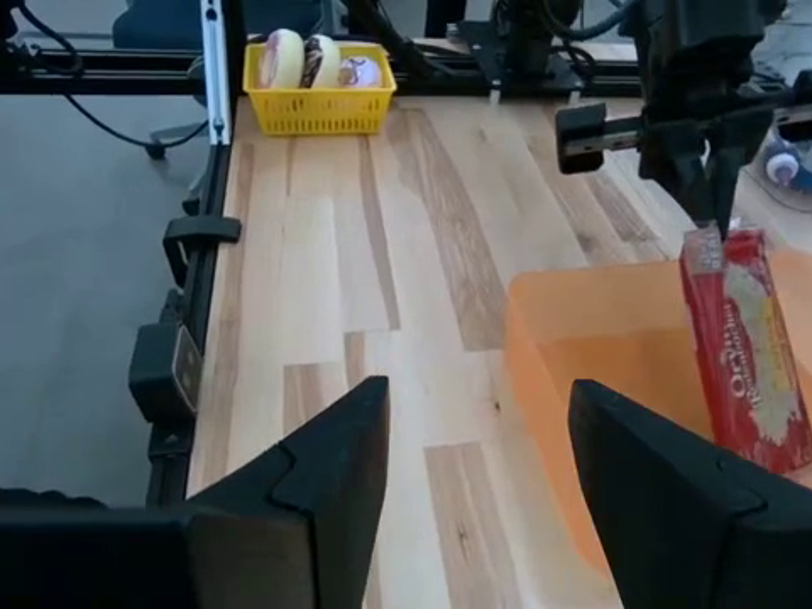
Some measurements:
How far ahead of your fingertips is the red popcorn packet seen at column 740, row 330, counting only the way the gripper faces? 22.0 cm.
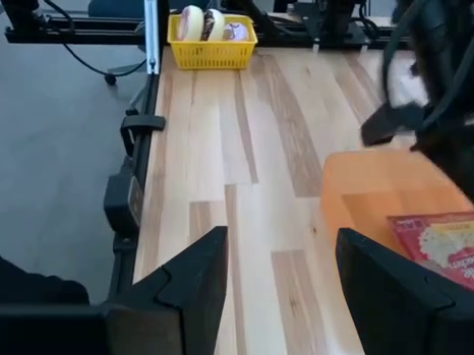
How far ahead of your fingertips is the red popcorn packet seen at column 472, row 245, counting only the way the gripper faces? 22.5 cm.
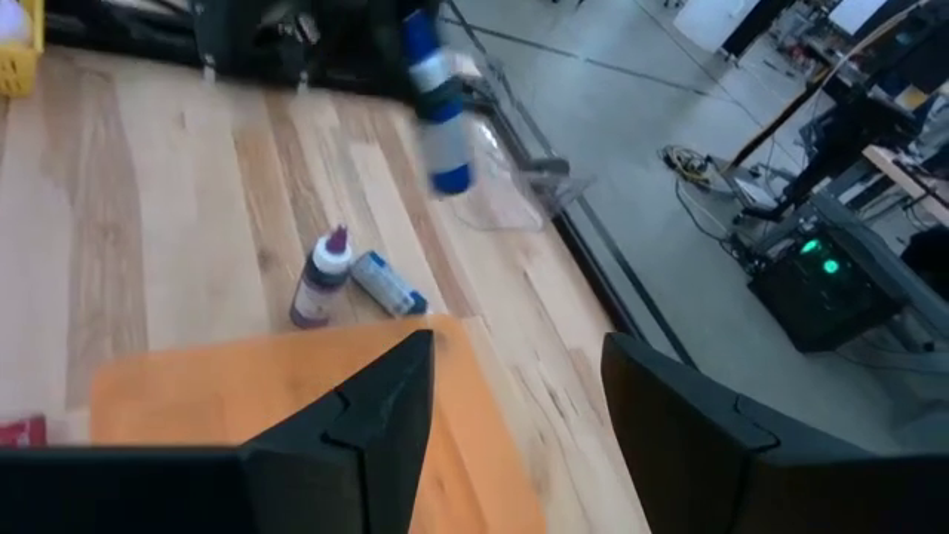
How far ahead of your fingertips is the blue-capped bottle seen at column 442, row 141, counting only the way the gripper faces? 23.2 cm.
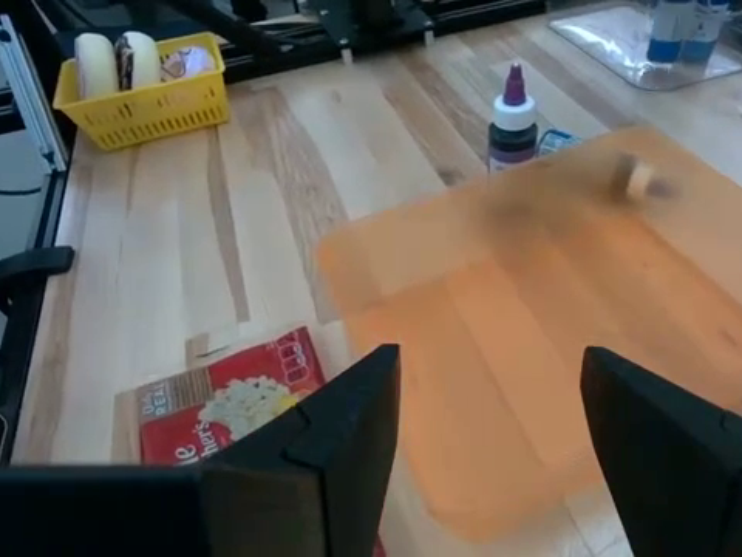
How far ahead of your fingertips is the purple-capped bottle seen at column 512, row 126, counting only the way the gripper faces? 25.8 cm.
